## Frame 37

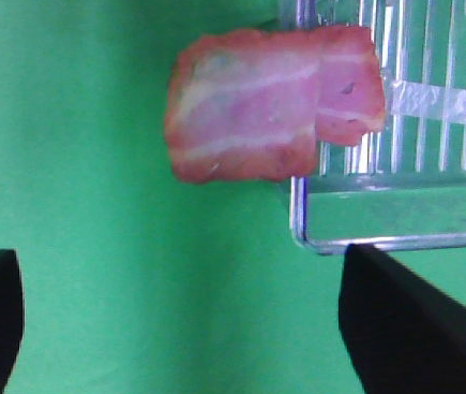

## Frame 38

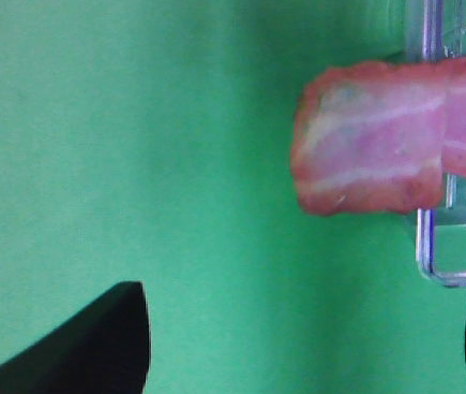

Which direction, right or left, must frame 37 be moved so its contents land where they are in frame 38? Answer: Right
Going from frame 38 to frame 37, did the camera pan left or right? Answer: Right
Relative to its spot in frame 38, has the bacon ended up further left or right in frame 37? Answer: Left
